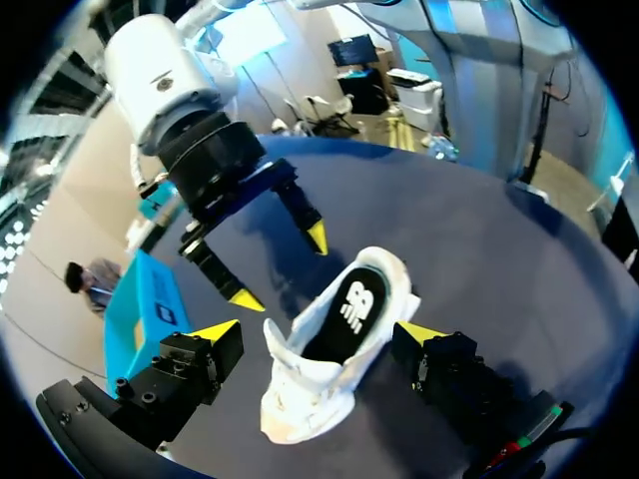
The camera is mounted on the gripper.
distance from camera to the point at (391, 94):
201.0cm
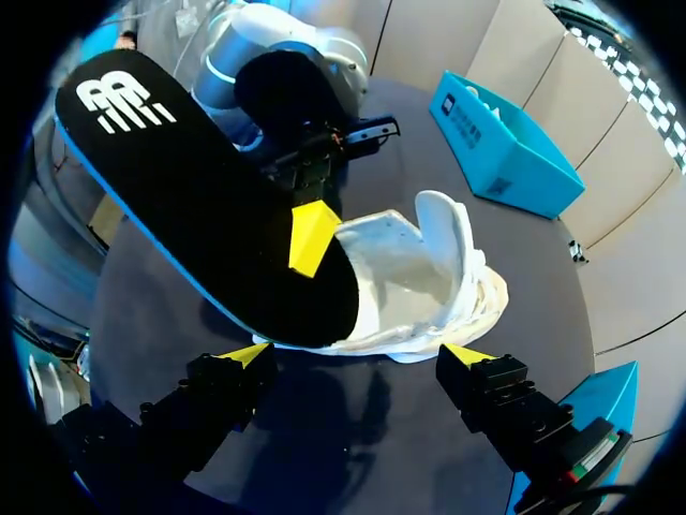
distance from camera to the point at (548, 234):
38.4cm
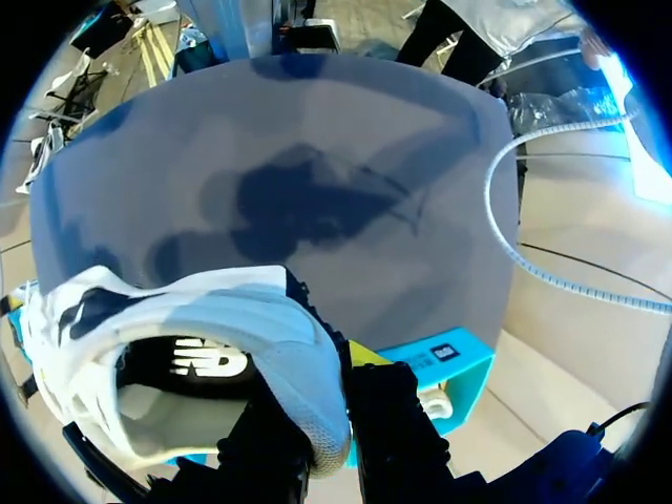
distance from camera to the point at (505, 356):
127.6cm
